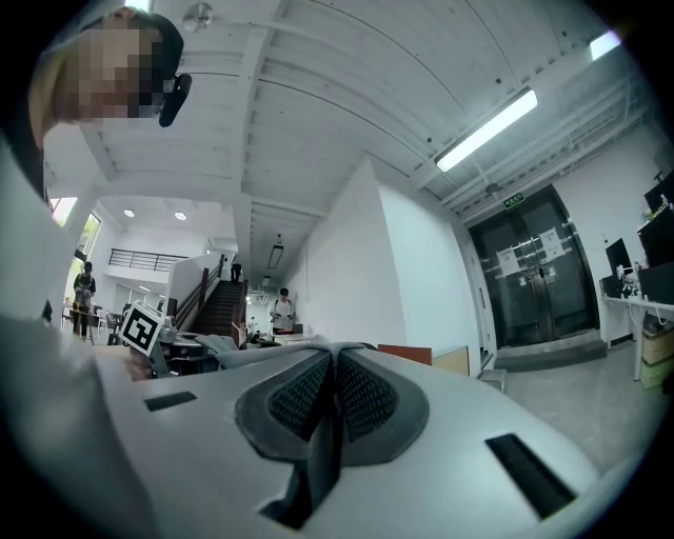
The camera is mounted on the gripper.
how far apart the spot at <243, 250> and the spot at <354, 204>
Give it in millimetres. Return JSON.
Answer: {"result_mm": 2576}
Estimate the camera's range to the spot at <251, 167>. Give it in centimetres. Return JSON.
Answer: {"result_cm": 157.1}
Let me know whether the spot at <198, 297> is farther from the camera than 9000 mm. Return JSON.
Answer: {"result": false}
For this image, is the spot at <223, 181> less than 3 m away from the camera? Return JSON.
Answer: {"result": true}
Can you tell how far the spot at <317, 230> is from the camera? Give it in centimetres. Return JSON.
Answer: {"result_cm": 267.9}
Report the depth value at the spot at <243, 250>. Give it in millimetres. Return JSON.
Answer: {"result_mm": 3070}
